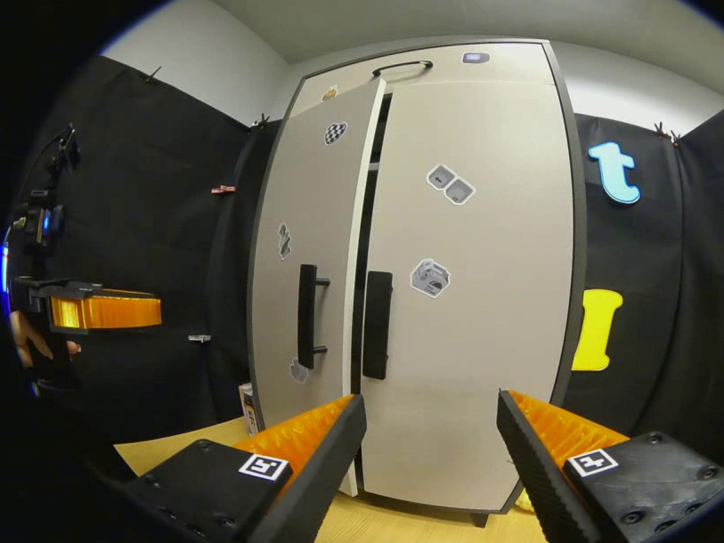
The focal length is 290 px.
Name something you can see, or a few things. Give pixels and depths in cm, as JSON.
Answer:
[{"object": "shoe cabinet", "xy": [425, 280], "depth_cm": 32.9}]

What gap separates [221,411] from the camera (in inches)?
44.18

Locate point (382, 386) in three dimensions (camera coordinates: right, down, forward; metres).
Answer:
(0.021, 0.173, 0.350)

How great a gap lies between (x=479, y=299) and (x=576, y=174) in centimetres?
21.4

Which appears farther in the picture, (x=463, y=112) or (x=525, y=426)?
(x=463, y=112)

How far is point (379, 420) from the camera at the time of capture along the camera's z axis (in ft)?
1.153

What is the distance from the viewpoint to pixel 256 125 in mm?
1266

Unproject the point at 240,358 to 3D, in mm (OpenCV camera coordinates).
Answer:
(-584, 444, 1187)

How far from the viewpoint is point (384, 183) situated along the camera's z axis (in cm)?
36.6

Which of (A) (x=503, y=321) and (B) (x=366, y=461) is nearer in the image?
(A) (x=503, y=321)

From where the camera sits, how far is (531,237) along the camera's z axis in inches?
10.68

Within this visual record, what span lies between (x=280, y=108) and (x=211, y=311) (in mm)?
1322

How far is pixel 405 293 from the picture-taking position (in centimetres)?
34.0

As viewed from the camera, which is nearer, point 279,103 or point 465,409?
point 465,409

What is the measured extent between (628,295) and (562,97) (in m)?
0.771

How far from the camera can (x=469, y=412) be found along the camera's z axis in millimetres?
292

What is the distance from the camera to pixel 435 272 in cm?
32.3

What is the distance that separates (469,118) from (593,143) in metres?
0.820
